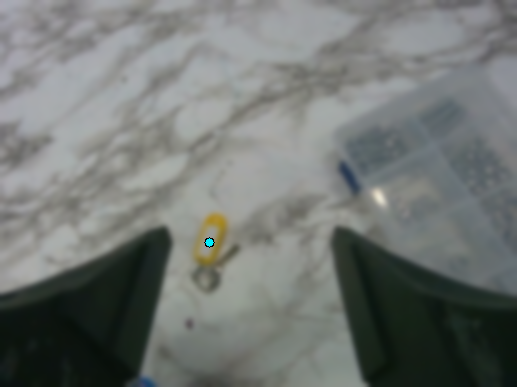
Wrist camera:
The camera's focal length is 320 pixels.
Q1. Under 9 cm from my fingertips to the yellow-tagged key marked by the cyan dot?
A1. No.

